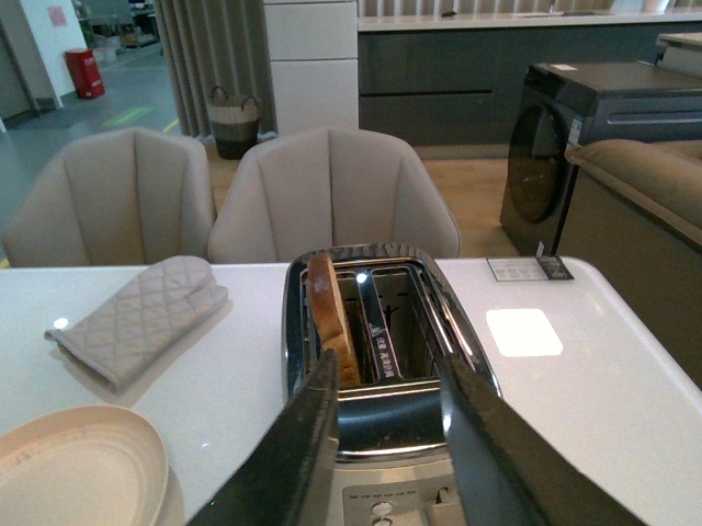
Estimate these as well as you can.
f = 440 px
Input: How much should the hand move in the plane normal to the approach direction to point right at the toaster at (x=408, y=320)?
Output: Right: 0.051 metres, then down: 0.207 metres
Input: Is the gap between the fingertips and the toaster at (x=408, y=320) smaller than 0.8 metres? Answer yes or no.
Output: Yes
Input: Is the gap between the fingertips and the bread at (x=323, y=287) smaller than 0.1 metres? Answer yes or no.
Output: No
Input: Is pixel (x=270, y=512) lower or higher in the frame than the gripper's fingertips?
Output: Lower
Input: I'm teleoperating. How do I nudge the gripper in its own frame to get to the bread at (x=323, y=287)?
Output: Left: 0.030 metres, then down: 0.112 metres, then forward: 0.208 metres
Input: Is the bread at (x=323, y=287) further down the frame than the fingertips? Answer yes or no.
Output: No
